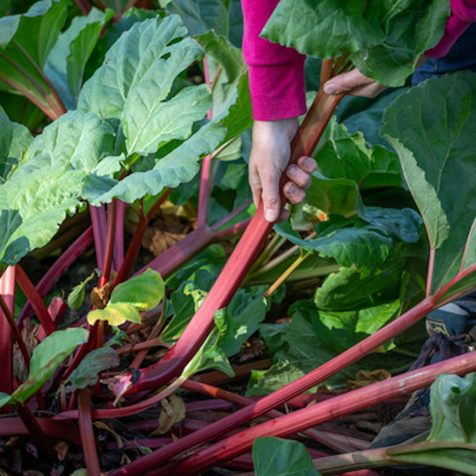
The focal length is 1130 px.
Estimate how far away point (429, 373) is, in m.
1.60
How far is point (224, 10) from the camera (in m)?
2.42
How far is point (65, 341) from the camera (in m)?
1.50
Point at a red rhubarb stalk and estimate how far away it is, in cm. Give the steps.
Pixel: (236, 261)
Edge pixels: (155, 387), (336, 96)
Size in the image = sqrt((336 - 155)**2 + (387 - 96)**2) = 343 px
Physical size ~ 53.0 cm
Distance from the camera = focal length * physical size / size in the image = 1130 * 53.0 / 343 = 174.6 cm
